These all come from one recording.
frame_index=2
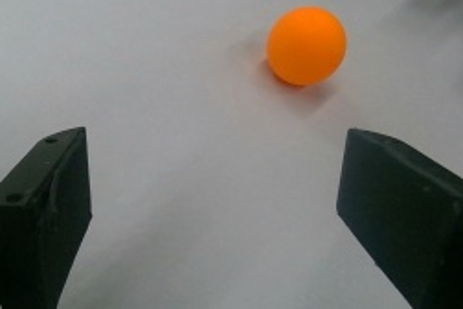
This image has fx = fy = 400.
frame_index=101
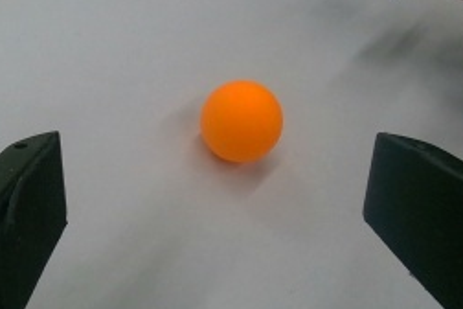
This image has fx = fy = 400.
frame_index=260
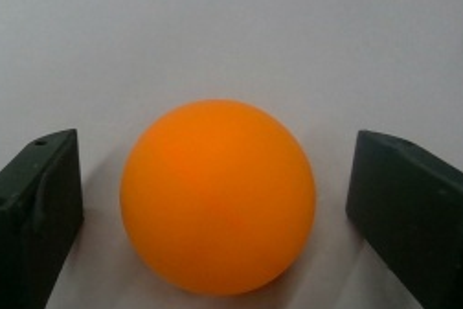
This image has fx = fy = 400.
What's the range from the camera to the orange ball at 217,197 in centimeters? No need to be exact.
Close to 7 centimeters.

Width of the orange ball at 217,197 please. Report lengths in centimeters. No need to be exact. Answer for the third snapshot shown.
Looks like 4 centimeters.

